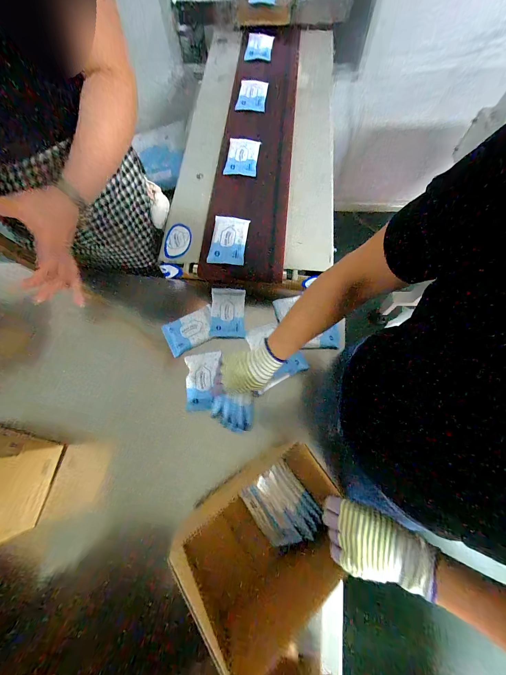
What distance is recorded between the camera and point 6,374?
70.4 centimetres

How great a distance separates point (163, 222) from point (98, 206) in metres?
0.164

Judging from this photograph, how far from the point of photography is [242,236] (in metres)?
0.640

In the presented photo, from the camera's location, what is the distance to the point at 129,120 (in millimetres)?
549

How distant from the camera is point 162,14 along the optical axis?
0.942 m

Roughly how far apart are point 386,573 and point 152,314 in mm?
841

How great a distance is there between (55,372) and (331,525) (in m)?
0.823

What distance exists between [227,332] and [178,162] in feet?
3.316

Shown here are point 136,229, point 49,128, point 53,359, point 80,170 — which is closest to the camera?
point 49,128

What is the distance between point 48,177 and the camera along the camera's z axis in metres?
0.517

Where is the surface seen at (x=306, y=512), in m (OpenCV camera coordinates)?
(0.095, 0.309, 0.465)

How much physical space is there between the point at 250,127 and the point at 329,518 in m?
1.193

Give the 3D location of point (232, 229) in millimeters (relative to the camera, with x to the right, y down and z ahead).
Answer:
(-50, -265, 652)

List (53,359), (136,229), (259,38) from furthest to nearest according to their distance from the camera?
(259,38)
(53,359)
(136,229)

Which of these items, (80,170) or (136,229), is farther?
(136,229)

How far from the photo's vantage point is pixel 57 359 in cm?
78.3

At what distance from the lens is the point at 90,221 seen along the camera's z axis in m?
0.623

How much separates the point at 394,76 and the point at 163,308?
77.7cm

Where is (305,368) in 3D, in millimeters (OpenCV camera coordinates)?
(124, 75, 627)

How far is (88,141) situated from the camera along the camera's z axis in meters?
0.512

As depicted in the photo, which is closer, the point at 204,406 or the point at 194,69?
the point at 204,406

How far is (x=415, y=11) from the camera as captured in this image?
9.20 inches

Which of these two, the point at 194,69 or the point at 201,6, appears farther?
the point at 194,69
